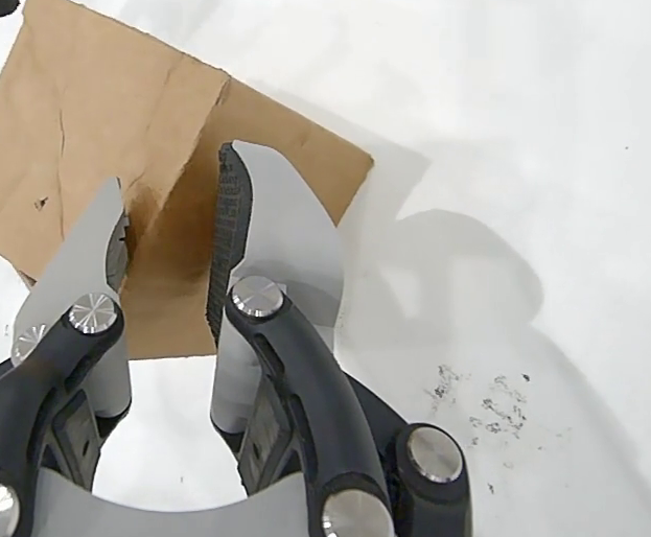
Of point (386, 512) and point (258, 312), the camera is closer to point (386, 512).
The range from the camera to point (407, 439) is three inches.
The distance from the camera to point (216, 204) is five inches.
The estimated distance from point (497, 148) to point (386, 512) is four inches.
